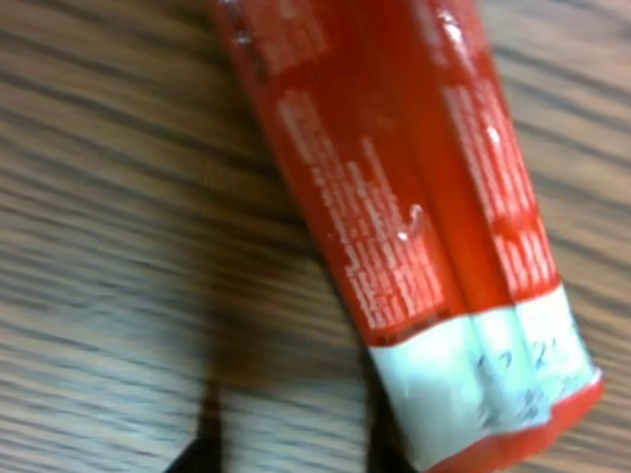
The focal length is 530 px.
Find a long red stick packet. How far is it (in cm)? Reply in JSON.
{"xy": [363, 65], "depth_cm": 6.8}
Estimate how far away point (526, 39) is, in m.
0.070
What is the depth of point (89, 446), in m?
0.094
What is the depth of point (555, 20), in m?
0.069
